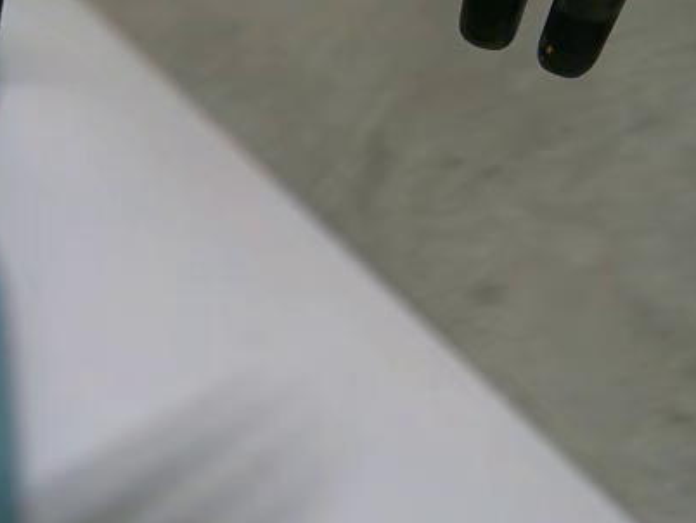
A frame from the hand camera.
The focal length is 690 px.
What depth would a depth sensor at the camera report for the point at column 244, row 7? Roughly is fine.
About 75 cm

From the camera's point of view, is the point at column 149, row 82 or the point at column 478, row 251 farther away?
The point at column 149, row 82

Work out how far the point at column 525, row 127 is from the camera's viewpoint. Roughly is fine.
About 66 cm

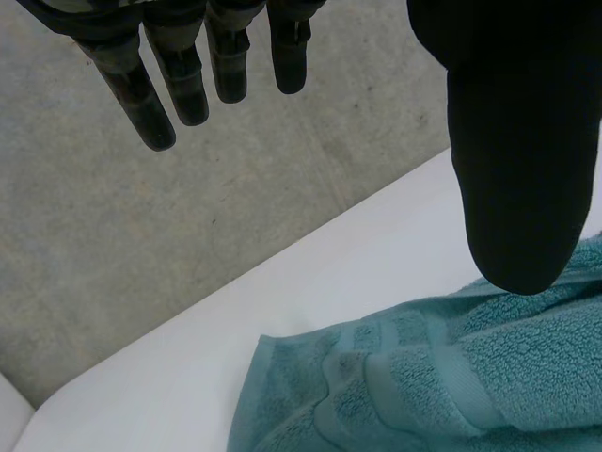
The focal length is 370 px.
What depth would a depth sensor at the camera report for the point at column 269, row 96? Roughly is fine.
About 59 cm

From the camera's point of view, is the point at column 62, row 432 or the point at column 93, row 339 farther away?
The point at column 93, row 339

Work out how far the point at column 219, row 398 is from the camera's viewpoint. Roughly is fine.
About 35 cm

